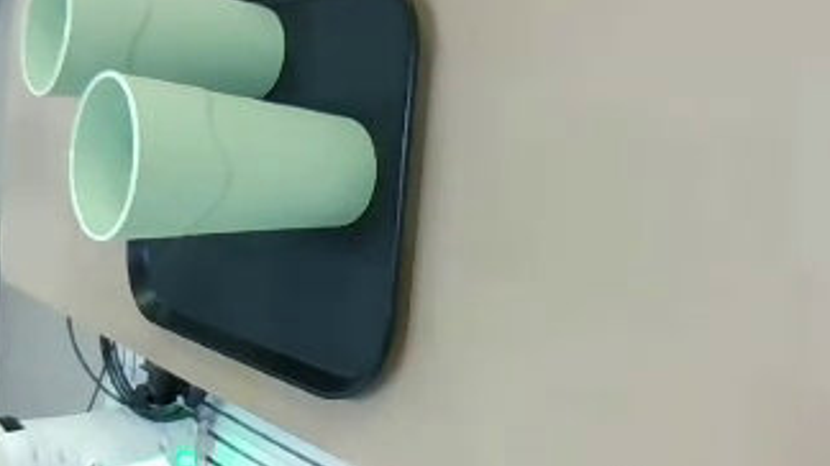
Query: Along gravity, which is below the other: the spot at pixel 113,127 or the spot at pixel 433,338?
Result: spot at pixel 433,338
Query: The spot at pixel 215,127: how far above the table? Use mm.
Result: 113
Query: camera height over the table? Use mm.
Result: 351
